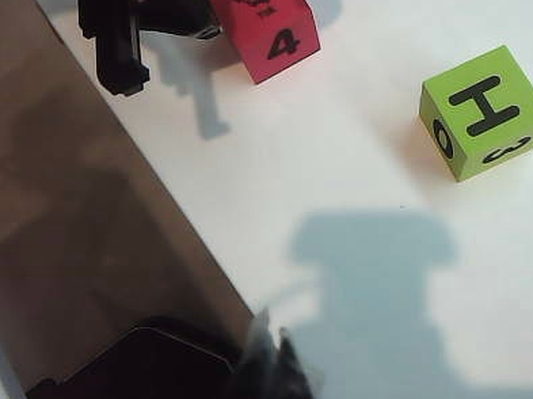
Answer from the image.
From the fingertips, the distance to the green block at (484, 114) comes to 254 millimeters.
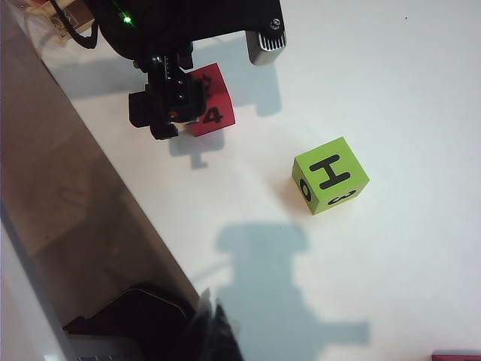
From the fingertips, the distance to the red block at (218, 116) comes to 298 millimeters.
